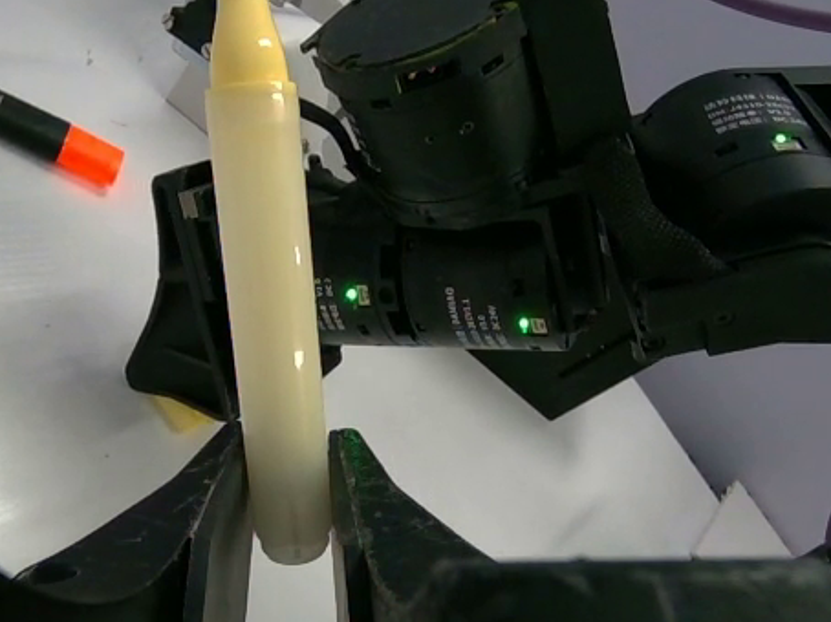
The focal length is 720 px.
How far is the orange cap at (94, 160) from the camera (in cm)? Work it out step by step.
Actual size ≈ 3.0 cm
Endpoints: (64, 145), (118, 172)
Apparent size = √((118 - 64)² + (172 - 145)²) = 60 px
Distance = focal length · actual size / apparent size = 720 · 3.0 / 60 = 36.0 cm
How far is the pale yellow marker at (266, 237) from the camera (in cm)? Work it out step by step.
Actual size ≈ 1.5 cm
Endpoints: (219, 242), (310, 234)
Apparent size = √((310 - 219)² + (242 - 234)²) = 91 px
Distance = focal length · actual size / apparent size = 720 · 1.5 / 91 = 11.9 cm
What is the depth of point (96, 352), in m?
0.338
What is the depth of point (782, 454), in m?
0.714
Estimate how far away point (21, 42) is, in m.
0.418
